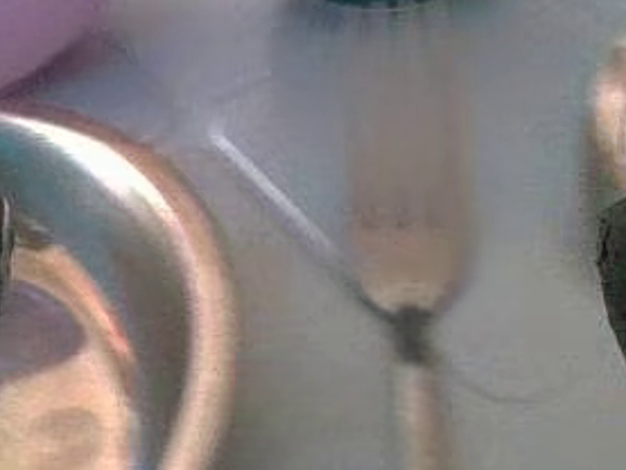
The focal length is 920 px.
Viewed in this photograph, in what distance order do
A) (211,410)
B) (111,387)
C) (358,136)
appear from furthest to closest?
(358,136) → (111,387) → (211,410)

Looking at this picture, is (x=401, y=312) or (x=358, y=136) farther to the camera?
(x=358, y=136)

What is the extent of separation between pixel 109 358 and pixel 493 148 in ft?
0.298

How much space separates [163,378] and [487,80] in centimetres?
11.2

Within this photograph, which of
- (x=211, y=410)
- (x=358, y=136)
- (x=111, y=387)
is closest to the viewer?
(x=211, y=410)

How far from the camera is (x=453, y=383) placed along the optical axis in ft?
0.487

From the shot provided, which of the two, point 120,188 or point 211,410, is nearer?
point 211,410

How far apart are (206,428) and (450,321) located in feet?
0.179

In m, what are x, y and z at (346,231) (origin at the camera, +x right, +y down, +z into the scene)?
(0.006, -0.001, 0.176)

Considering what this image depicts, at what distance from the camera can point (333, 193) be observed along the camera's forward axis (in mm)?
186

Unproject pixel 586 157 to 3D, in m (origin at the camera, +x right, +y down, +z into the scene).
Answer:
(0.055, -0.016, 0.188)

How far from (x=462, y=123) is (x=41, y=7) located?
0.095 metres

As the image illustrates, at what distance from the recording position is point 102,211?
0.512 feet

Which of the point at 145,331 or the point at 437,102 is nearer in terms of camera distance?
the point at 145,331

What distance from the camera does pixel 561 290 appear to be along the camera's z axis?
0.162m

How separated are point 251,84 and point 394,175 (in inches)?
2.05

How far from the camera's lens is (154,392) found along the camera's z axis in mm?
143

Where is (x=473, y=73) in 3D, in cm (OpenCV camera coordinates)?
(3.7, -3.8, 21.6)

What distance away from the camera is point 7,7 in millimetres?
185

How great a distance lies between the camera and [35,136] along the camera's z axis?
16.5 centimetres

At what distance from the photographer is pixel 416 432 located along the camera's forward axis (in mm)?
142

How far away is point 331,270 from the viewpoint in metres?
0.169
